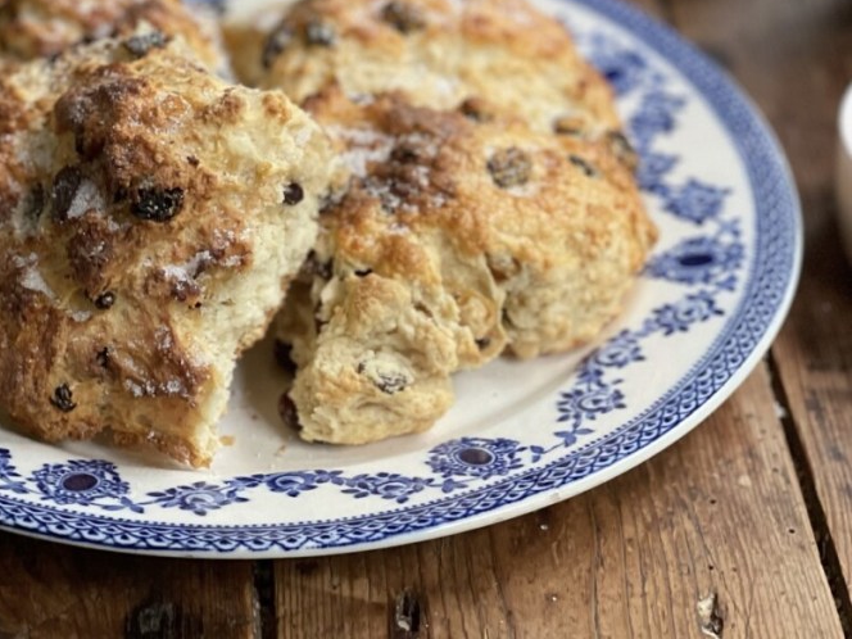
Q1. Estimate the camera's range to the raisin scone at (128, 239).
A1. The camera is 45.8 cm from the raisin scone at (128, 239).

